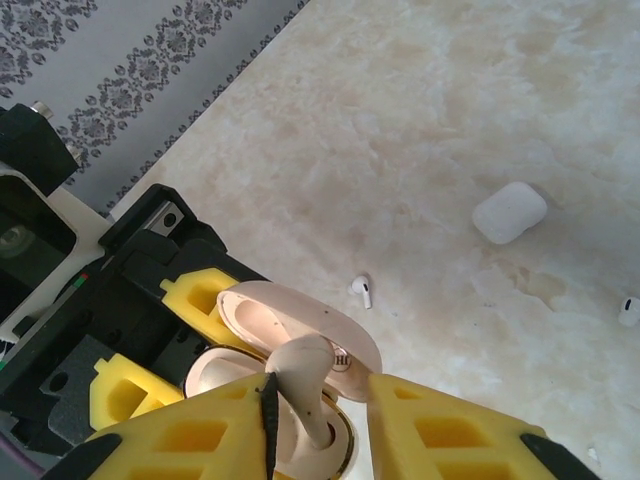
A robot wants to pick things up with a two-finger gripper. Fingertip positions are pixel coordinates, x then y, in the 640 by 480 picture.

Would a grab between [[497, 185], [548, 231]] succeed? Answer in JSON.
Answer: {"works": true}

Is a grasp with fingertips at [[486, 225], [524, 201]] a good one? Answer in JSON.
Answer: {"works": false, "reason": "too_narrow"}

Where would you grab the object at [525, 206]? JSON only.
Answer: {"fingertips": [[486, 193], [533, 241]]}

